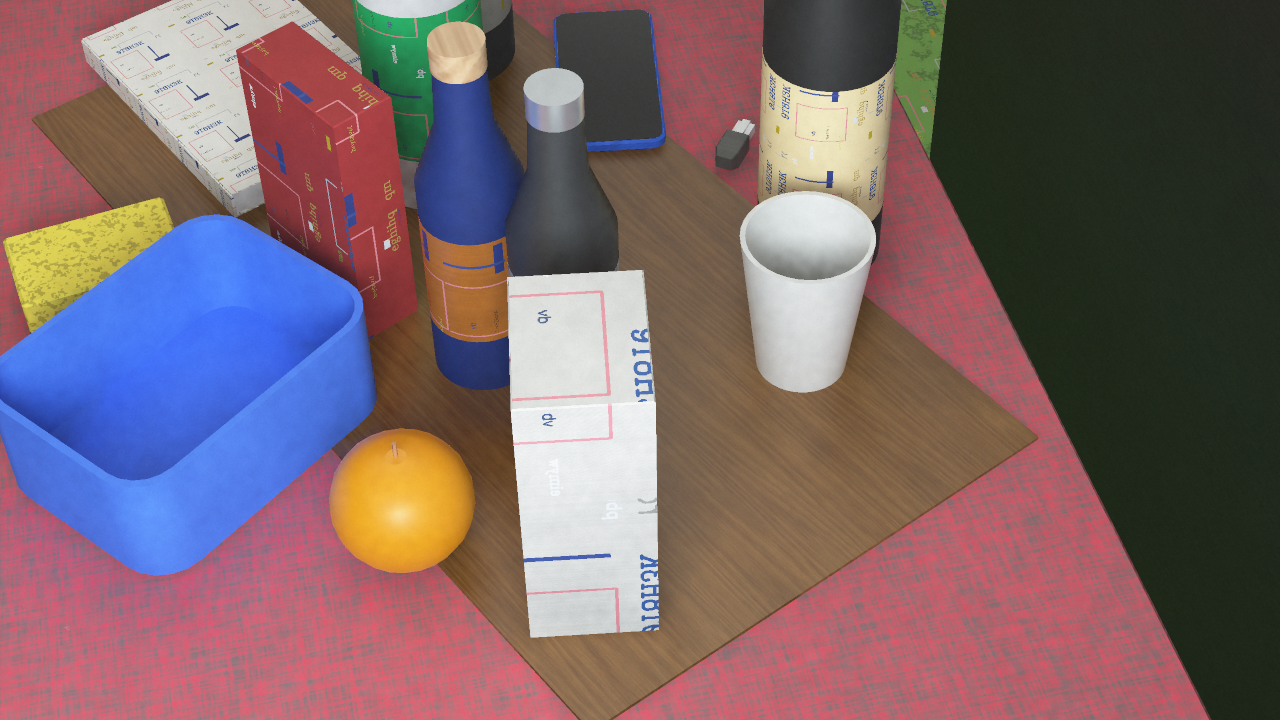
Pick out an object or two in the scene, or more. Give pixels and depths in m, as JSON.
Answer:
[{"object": "cup", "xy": [798, 310], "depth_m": 1.168}, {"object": "box", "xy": [330, 167], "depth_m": 1.172}]

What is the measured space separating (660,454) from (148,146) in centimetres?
42.9

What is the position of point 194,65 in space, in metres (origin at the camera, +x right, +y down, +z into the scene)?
(-0.297, -0.196, 1.415)

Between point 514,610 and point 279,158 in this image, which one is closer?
point 514,610

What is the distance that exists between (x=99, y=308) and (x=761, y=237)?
0.375m

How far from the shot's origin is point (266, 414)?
3.731 ft

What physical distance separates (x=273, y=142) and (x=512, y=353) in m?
0.284

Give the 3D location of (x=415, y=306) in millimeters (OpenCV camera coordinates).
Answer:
(-135, -32, 1275)

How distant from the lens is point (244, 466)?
3.748ft

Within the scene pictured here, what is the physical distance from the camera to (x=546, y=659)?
3.610ft

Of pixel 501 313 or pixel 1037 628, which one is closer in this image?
pixel 1037 628

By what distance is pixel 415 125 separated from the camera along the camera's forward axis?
129.1 cm

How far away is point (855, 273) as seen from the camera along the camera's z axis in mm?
1156

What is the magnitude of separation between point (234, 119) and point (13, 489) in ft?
1.010

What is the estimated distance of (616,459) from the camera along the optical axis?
101.1 centimetres

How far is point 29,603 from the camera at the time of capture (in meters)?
1.133

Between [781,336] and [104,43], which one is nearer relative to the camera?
[781,336]

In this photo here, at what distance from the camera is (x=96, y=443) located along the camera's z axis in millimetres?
1205
